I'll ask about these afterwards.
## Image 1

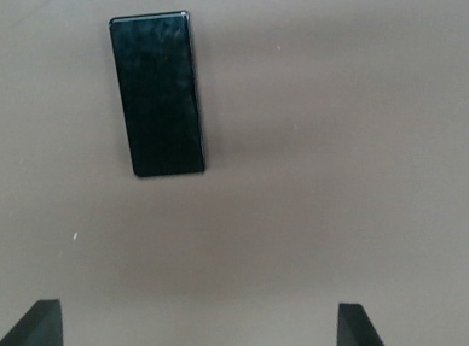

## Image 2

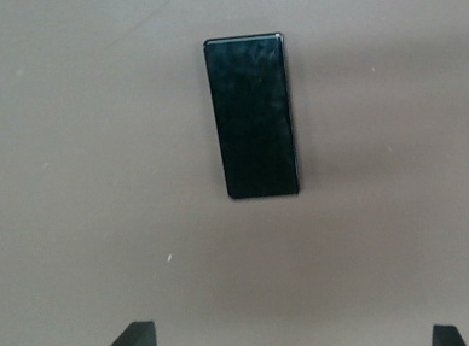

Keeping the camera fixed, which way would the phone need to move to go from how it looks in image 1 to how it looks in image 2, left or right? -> right
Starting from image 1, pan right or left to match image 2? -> left
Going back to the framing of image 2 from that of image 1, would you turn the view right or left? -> left
